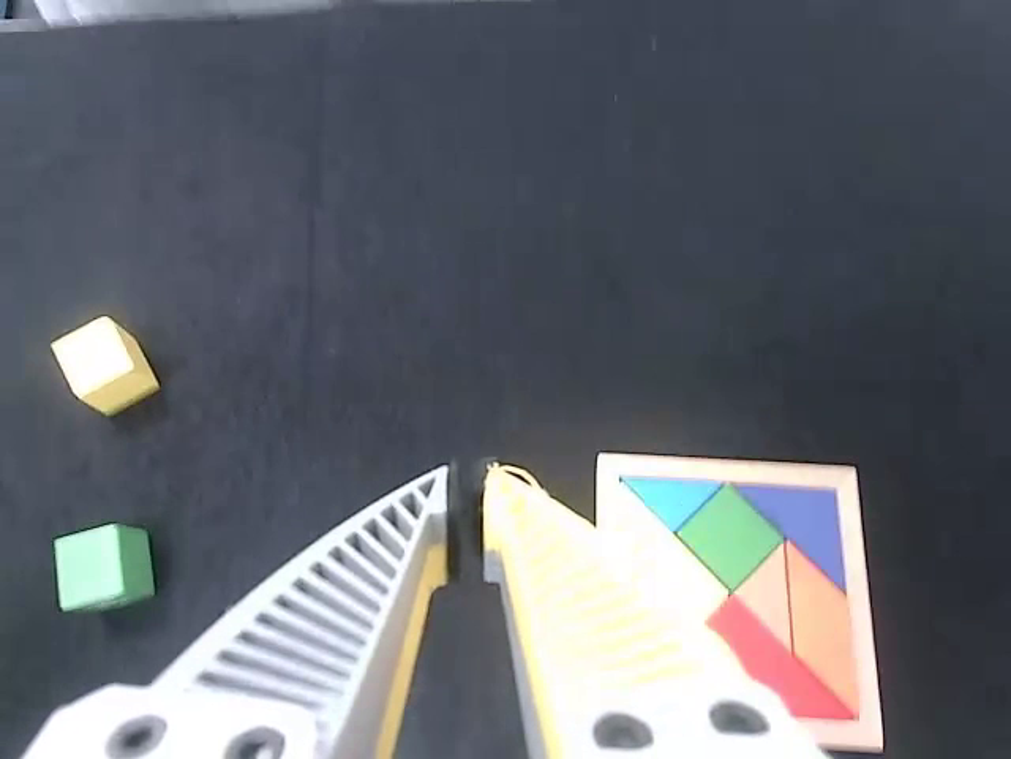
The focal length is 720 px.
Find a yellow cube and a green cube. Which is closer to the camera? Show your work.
Yellow cube: pixel (105, 364), depth ≈ 36.5 cm
Green cube: pixel (103, 566), depth ≈ 32.8 cm
Comparison: 32.8 < 36.5
Closer to the camera: green cube
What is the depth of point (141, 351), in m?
0.390
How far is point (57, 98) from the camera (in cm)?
45.7
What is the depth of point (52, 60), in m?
0.468
